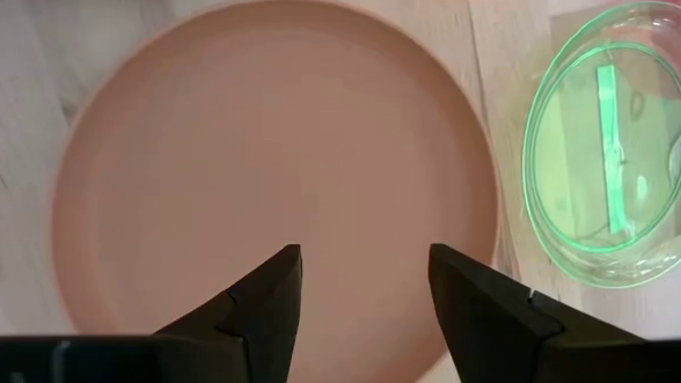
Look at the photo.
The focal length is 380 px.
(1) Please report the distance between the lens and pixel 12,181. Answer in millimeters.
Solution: Pixel 12,181 is at a depth of 133 mm.
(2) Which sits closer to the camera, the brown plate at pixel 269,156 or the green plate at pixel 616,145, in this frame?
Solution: Between the brown plate at pixel 269,156 and the green plate at pixel 616,145, the one closer to the camera is the brown plate.
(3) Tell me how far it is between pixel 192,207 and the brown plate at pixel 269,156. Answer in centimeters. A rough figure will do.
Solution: The distance from pixel 192,207 to the brown plate at pixel 269,156 is 4 cm.
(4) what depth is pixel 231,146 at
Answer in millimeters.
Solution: Measured from the camera, pixel 231,146 is 154 mm away.
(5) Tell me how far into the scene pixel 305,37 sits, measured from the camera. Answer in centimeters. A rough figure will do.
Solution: Measured from the camera, pixel 305,37 is 16 cm away.
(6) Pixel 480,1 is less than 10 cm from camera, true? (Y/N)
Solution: N
